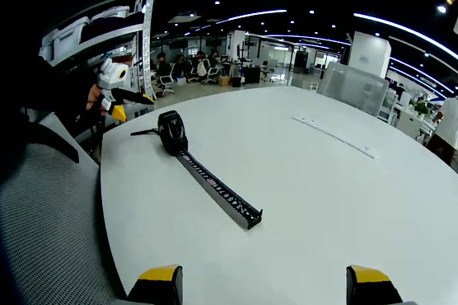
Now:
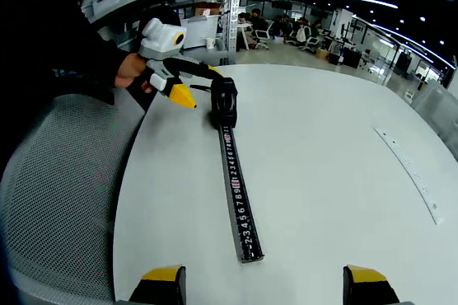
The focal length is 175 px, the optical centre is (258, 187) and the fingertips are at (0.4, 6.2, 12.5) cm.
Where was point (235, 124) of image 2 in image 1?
[187, 147]
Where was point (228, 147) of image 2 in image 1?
[191, 163]
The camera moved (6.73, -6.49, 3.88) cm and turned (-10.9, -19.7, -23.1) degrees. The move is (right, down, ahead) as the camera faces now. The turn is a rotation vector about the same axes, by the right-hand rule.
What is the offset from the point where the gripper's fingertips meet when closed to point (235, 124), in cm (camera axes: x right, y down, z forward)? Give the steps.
Match in image 1: (187, 147)
Lens distortion: too large to triangulate
Depth ≈ 30.7 cm
Right of the camera ≈ -4.4 cm
Down from the camera ≈ -11.7 cm
From the fingertips = (right, down, depth) - fingertips = (-4.4, -11.7, 30.7) - (0.4, 6.2, 12.5) = (-4.8, -17.9, 18.2) cm
Is that point where the fingertips would close? no
